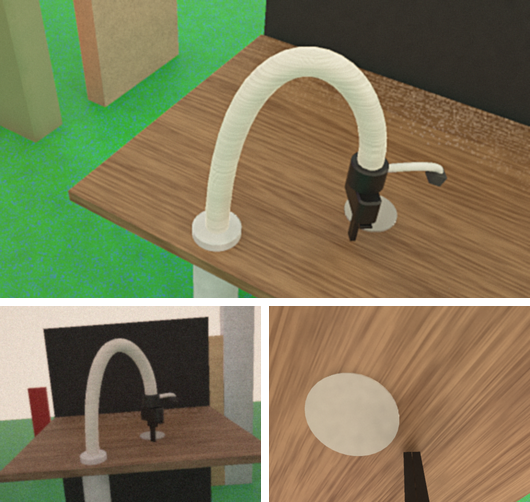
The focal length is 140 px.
The coaster at pixel (352, 414) lies at roughly 0.146 metres from the camera.
The surface at (509, 433) has a depth from the camera of 0.160 metres.
The surface at (495, 360) and the surface at (303, 316) are 0.175 metres apart.
The surface at (439, 492) and the surface at (495, 360) differ in depth, and the closer of them is the surface at (495, 360).
